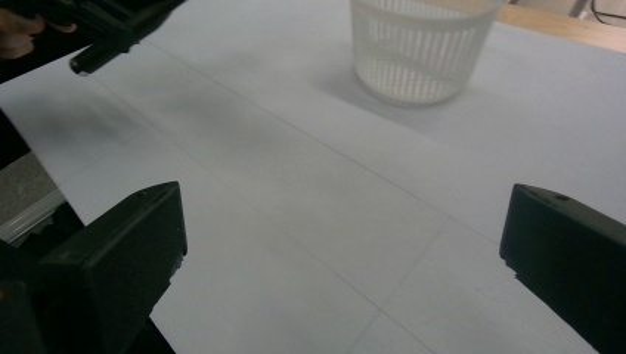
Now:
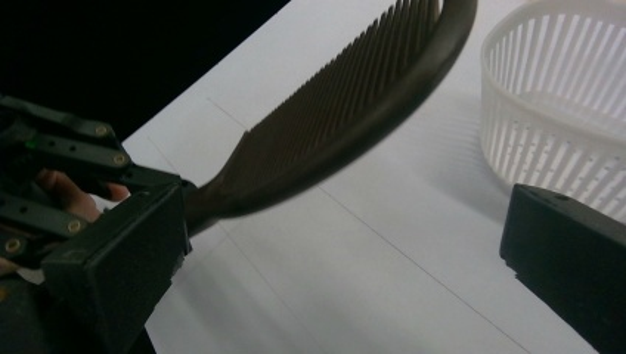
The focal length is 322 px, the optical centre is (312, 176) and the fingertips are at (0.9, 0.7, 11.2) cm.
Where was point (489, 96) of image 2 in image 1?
[359, 16]
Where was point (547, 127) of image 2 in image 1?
[402, 23]
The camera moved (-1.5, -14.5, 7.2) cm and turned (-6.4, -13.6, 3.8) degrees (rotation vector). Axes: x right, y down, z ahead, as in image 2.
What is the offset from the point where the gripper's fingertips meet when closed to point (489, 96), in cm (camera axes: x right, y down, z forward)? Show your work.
Match in image 1: (359, 16)
Lens distortion: small
Corrected for the turn = (359, 16) rotated by (6.4, 13.6, -3.8) degrees = (434, -50)
Disparity in y = -50 − 96 = -146 px
Pixels from centre = -50 − 176 = -226 px
Depth = (focal length × move down − pixels from centre × move ahead) ÷ disparity = (322 × (-14.5) − (-226) × 7.2) ÷ (-146) = (-4669 − (-1627.2)) ÷ (-146) = -3041.8 ÷ (-146) = 20.8 cm
Right of the camera = (x − centre x) × depth ÷ focal length = (489 − 312) × 20.8 ÷ 322 = 11.4 cm
Down from the camera = (y − centre y) × depth ÷ focal length = (96 − 176) × 20.8 ÷ 322 = -5.2 cm
From the fingertips = (right, down, depth) − fingertips = (11.4, -5.2, 20.8) − (0.9, 0.7, 11.2) = (10.5, -5.9, 9.6) cm
Between the fingers? no
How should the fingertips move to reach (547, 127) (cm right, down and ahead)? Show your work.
Match in image 1: (402, 23)
Lens distortion: small
Corrected for the turn = (402, 23) rotated by (6.4, 13.6, -3.8) degrees = (488, -53)
Disparity in y = -53 − 127 = -180 px
Pixels from centre = -53 − 176 = -229 px
Depth = (focal length × move down − pixels from centre × move ahead) ÷ disparity = (322 × (-14.5) − (-229) × 7.2) ÷ (-180) = (-4669 − (-1648.8)) ÷ (-180) = -3020.2 ÷ (-180) = 16.8 cm
Right of the camera = (x − centre x) × depth ÷ focal length = (547 − 312) × 16.8 ÷ 322 = 12.3 cm
Down from the camera = (y − centre y) × depth ÷ focal length = (127 − 176) × 16.8 ÷ 322 = -2.6 cm
From the fingertips = (right, down, depth) − fingertips = (12.3, -2.6, 16.8) − (0.9, 0.7, 11.2) = (11.4, -3.3, 5.6) cm
Between the fingers? no
